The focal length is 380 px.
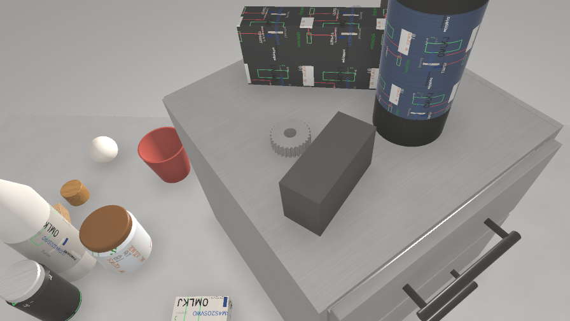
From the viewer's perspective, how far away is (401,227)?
0.340 meters

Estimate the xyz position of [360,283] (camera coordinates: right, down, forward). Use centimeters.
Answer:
(6.3, 10.2, 31.6)

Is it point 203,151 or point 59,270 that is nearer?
point 203,151

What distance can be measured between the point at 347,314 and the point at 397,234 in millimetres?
82

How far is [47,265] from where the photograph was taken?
1.953 feet

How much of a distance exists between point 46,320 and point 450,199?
60.8 centimetres

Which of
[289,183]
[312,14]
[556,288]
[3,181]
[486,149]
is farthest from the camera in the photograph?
[556,288]

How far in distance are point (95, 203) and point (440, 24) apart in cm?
70.3

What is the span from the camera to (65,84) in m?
2.295

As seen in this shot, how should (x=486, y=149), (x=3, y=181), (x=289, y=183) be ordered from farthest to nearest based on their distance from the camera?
(x=3, y=181) > (x=486, y=149) > (x=289, y=183)

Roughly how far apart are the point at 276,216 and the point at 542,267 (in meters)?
0.496

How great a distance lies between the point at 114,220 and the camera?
60.6cm

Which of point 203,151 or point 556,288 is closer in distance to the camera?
point 203,151

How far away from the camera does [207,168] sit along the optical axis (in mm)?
438

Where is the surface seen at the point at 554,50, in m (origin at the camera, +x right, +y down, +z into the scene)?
(1.504, -0.613, 2.112)

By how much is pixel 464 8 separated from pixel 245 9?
242mm

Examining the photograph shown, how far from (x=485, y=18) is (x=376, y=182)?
246.1cm

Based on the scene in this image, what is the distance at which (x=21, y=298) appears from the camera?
520mm

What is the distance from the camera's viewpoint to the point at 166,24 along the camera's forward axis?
2.617 m

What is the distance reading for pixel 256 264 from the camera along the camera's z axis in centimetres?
51.7

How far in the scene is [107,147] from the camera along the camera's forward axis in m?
0.779

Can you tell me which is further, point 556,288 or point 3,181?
point 556,288

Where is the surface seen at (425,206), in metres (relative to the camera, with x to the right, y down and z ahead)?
(0.131, 0.043, 0.351)
